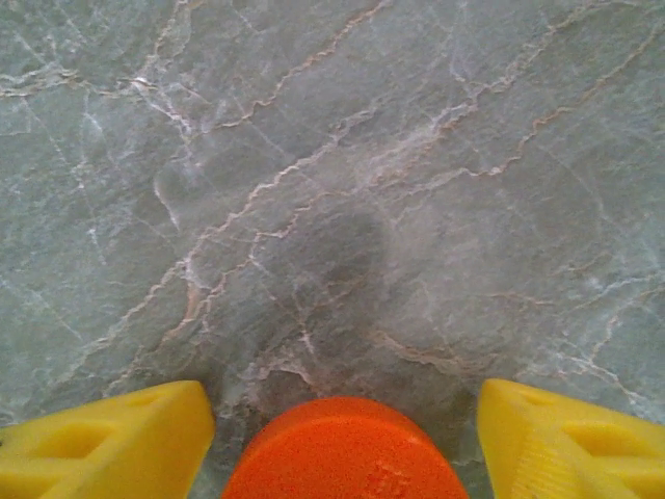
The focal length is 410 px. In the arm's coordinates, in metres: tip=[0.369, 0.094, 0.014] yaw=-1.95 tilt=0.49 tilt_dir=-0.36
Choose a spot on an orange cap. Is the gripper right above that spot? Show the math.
Orange cap: pixel (345, 452)
Where the gripper would land: (338, 398)
Error right in the image ≈ 0.001 m
Error up in the image ≈ -0.003 m
Image right, in the arm's axes = (cos(yaw), sin(yaw)) = (cos(-1.95), sin(-1.95)) = (-0.370, -0.929)
Image up, in the arm's axes = (-sin(yaw), cos(yaw)) = (0.929, -0.370)
Move = error right * image right + error up * image up = 0.001 * (-0.370, -0.929) + (-0.003) * (0.929, -0.370) = (-0.003, 0.000) m
Target = tip + move = (0.369, 0.094) + (-0.003, 0.000) = (0.366, 0.094) m
Distance to move = sqrt((-0.003)^2 + 0.000^2) = 0.003 m
Lined up (within 0.02 m)? 0.003 < 0.02, so yes
